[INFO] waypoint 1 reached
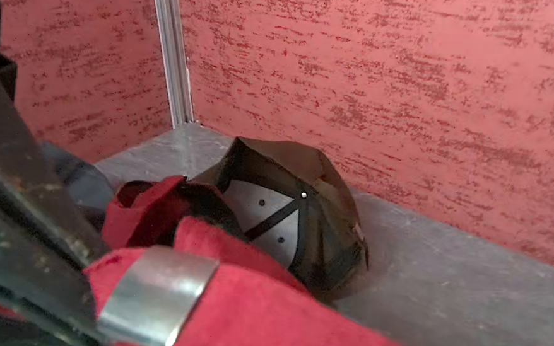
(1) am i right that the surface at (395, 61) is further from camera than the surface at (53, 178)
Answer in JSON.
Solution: {"result": true}
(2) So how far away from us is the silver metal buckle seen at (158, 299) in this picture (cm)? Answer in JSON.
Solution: {"result_cm": 8.6}
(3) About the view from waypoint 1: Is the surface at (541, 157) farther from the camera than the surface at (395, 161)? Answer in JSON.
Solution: {"result": false}
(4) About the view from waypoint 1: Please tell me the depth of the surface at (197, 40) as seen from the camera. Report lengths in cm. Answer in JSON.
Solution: {"result_cm": 86.3}
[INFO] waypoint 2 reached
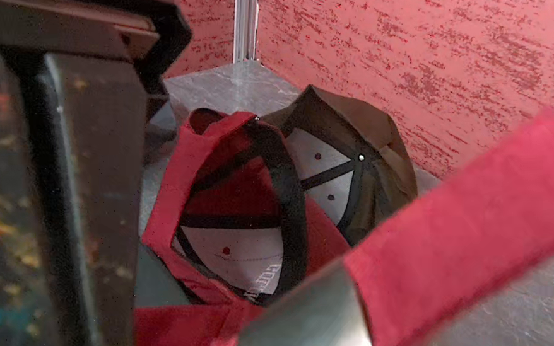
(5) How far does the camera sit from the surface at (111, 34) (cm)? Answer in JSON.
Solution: {"result_cm": 9.3}
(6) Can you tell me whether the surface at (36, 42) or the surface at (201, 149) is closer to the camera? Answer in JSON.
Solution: {"result": "surface at (36, 42)"}
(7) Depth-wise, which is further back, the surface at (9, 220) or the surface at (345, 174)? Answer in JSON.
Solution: {"result": "surface at (345, 174)"}
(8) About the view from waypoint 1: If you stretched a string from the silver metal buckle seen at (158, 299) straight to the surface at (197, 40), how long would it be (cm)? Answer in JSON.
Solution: {"result_cm": 83.6}
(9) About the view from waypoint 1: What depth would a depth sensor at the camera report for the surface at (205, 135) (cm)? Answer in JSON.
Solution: {"result_cm": 89.1}
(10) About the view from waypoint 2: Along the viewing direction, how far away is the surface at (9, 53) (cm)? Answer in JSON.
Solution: {"result_cm": 7.4}
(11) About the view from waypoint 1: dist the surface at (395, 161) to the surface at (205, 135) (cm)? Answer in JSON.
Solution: {"result_cm": 41.7}
